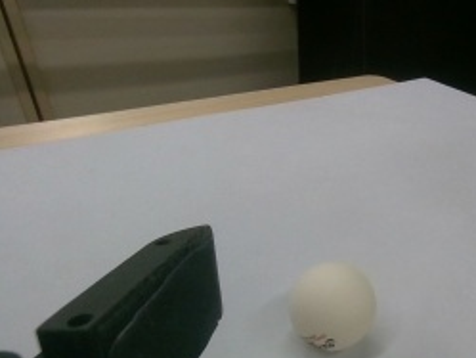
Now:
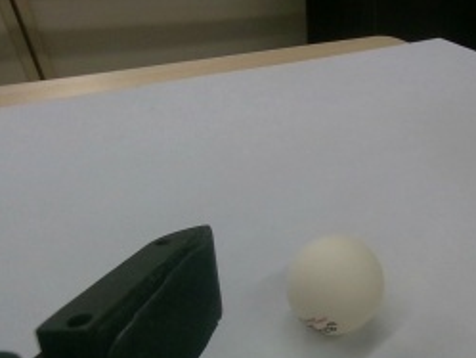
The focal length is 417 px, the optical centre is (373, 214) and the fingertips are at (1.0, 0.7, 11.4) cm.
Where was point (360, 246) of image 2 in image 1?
[354, 271]
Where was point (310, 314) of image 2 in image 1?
[311, 332]
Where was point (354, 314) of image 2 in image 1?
[351, 331]
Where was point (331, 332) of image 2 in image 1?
[330, 348]
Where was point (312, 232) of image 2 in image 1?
[309, 261]
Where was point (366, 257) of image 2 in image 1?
[360, 280]
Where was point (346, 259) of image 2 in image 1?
[343, 281]
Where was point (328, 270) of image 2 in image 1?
[327, 292]
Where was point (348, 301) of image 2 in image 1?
[346, 319]
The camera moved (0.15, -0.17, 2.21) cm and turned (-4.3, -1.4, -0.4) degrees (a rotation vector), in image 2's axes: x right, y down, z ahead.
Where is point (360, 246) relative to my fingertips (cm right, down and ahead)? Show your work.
In image 1: (354, 271)
Lens distortion: small
Corrected for the turn = (354, 271) rotated by (4.3, 1.4, 0.4) degrees = (364, 239)
Disparity in y = 239 - 246 = -7 px, too small to triangulate
Depth ≈ 16.8 cm
Right of the camera = (x - centre x) * depth / focal length = (360 - 373) * 16.8 / 417 = -0.5 cm
Down from the camera = (y - centre y) * depth / focal length = (246 - 214) * 16.8 / 417 = 1.3 cm
From the fingertips = (right, down, depth) - fingertips = (-0.5, 1.3, 16.8) - (1.0, 0.7, 11.4) = (-1.5, 0.6, 5.4) cm
Would closing now pinch that exact spot? no
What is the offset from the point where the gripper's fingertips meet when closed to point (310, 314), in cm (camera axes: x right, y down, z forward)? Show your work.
In image 1: (311, 332)
Lens distortion: small
Corrected for the turn = (311, 332) rotated by (4.3, 1.4, 0.4) degrees = (322, 298)
Disparity in y = 298 - 314 = -16 px
Pixels from centre = 298 - 214 = 84 px
Depth = (focal length * move down - pixels from centre * move ahead) / disparity = (417 * (-0.17) - 84 * 2.21) / (-16) = (-70.89 - 185.64) / (-16) = -256.53 / (-16) = 16.0 cm
Right of the camera = (x - centre x) * depth / focal length = (310 - 373) * 16.0 / 417 = -2.4 cm
Down from the camera = (y - centre y) * depth / focal length = (314 - 214) * 16.0 / 417 = 3.8 cm
From the fingertips = (right, down, depth) - fingertips = (-2.4, 3.8, 16.0) - (1.0, 0.7, 11.4) = (-3.4, 3.1, 4.6) cm
Would closing now pinch that exact spot? no
